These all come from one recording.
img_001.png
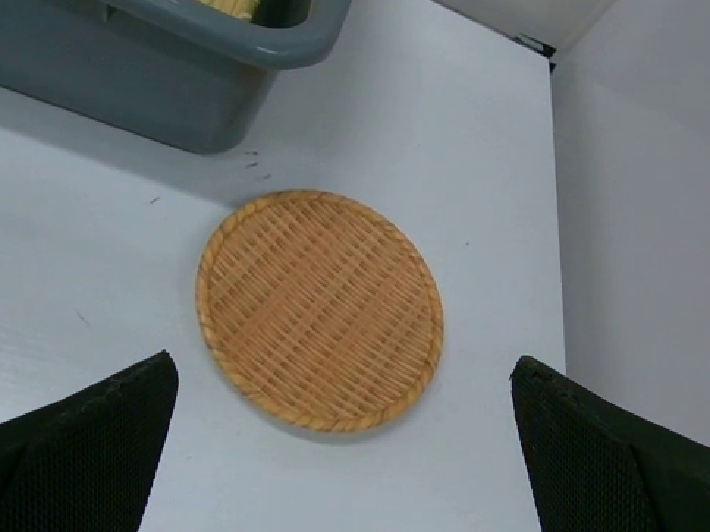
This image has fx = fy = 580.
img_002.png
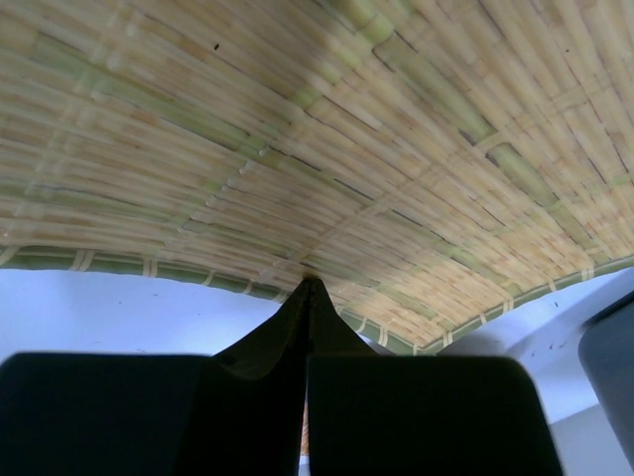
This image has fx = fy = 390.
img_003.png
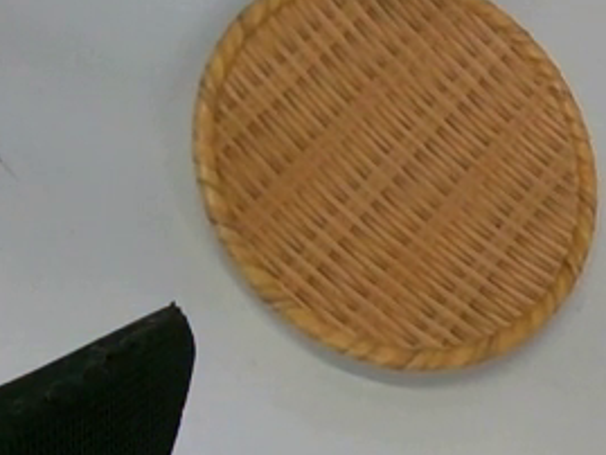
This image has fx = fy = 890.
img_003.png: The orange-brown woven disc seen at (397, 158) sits 368mm from the camera.
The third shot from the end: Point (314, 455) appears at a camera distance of 364mm.
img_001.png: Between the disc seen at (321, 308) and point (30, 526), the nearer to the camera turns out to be point (30, 526).
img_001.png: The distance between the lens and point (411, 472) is 384mm.
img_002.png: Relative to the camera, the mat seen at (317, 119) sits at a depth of 96mm.
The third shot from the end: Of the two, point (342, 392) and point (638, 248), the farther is point (638, 248).
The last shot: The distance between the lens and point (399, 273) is 351mm.
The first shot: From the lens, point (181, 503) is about 322mm away.
